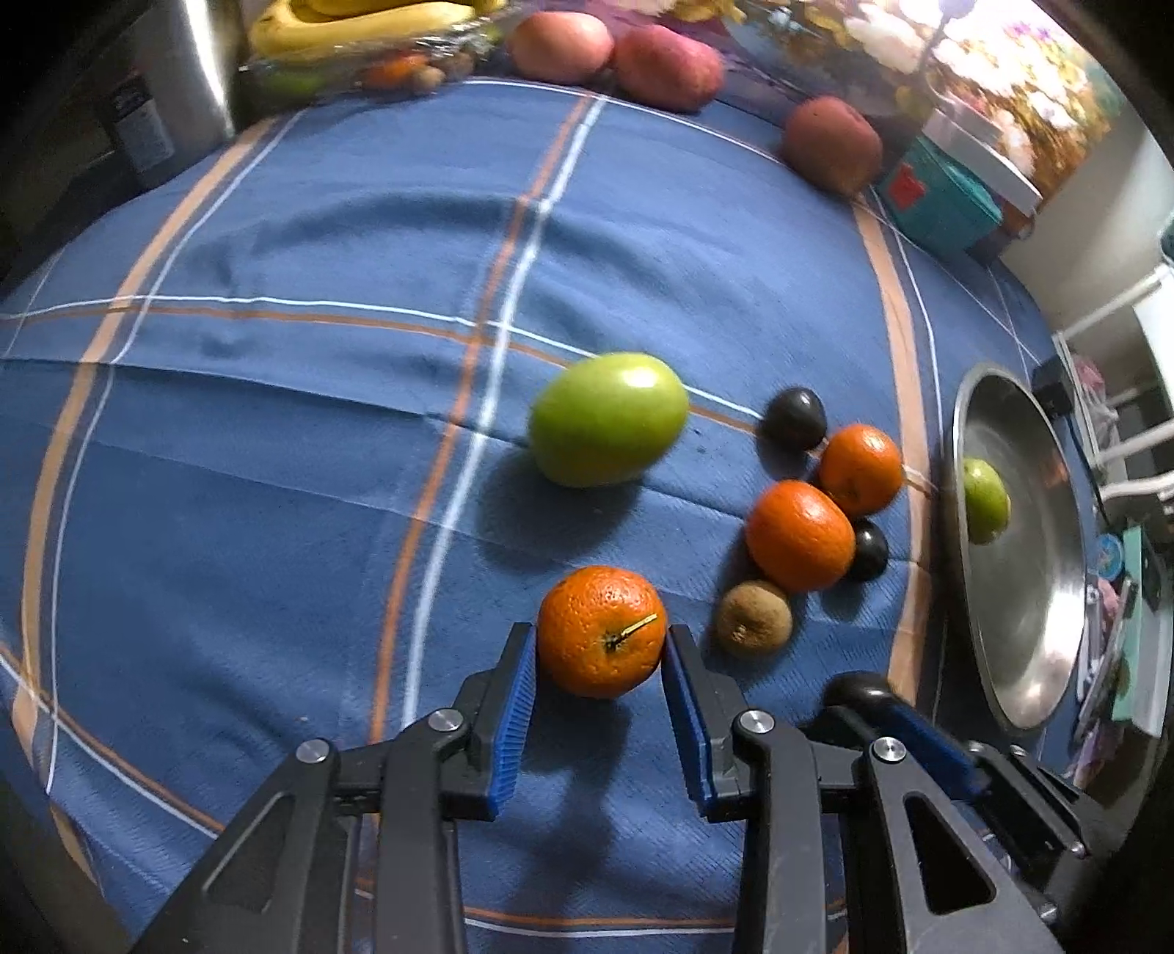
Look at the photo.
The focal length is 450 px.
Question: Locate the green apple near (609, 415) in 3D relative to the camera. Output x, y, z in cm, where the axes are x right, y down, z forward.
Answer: (0.4, -2.8, 12.3)

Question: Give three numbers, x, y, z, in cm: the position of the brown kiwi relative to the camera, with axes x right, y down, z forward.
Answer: (5.0, 3.4, 13.4)

